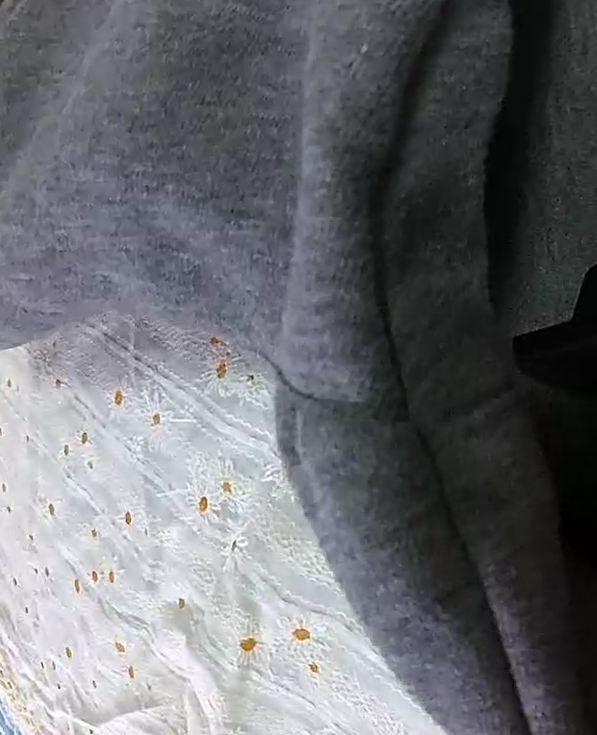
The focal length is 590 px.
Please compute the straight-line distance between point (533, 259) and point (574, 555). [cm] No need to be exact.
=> 5 centimetres
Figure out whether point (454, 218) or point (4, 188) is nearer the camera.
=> point (454, 218)
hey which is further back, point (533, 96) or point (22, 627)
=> point (22, 627)
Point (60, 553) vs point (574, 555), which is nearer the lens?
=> point (574, 555)
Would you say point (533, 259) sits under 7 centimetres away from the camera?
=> no
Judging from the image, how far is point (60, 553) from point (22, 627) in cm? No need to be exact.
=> 8 centimetres
